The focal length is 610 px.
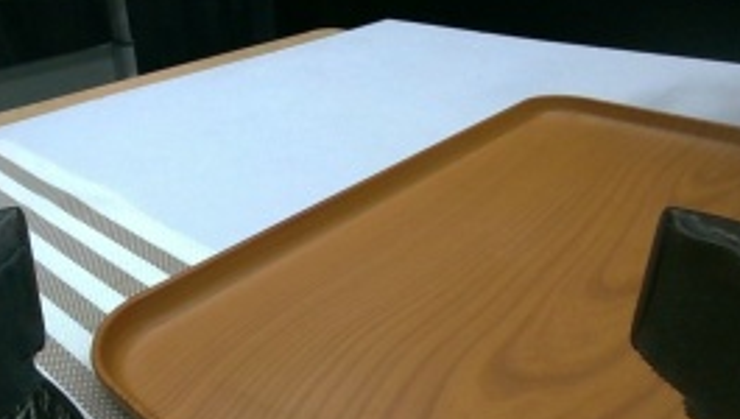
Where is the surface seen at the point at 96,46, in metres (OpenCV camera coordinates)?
(-0.759, -0.455, 1.623)

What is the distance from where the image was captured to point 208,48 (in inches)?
66.18

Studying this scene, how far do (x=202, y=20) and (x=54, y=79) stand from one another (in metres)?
0.427

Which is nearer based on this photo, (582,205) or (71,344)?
(71,344)

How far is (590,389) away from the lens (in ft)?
0.664

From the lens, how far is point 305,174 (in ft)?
1.165

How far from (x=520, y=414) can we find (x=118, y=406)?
0.420 ft

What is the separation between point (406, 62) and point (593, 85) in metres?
0.162

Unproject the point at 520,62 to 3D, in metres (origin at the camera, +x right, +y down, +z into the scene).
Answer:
(0.137, -0.134, 0.591)

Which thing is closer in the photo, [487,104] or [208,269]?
[208,269]

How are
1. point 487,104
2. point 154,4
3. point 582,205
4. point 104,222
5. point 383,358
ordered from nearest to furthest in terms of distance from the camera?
point 383,358, point 104,222, point 582,205, point 487,104, point 154,4

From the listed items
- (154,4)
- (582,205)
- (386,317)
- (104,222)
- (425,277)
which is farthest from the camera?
(154,4)

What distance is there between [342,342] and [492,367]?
52 mm

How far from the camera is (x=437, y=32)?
70.8cm

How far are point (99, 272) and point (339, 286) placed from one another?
0.106m

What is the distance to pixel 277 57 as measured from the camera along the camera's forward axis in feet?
1.979

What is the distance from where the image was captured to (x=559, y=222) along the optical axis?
30.6cm

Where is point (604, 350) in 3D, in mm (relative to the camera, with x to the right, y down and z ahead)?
(81, 50, 220)

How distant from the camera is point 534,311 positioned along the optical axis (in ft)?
0.785

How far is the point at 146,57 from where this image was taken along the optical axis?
1727mm

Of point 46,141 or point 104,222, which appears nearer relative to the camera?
point 104,222

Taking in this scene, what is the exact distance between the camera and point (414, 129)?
42.7cm

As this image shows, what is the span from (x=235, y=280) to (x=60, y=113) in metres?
0.290
